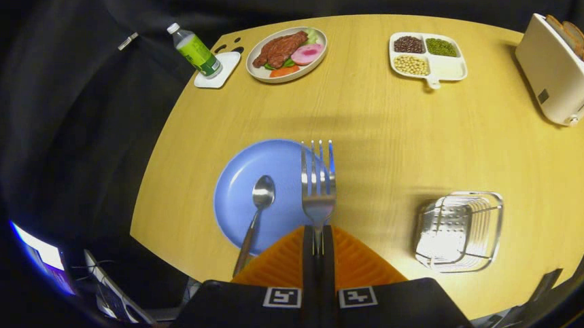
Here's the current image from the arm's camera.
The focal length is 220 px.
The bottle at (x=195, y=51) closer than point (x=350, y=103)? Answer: no
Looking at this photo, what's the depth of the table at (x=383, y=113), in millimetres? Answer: 343mm
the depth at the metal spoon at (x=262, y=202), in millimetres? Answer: 351mm
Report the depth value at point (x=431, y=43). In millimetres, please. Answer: 337mm
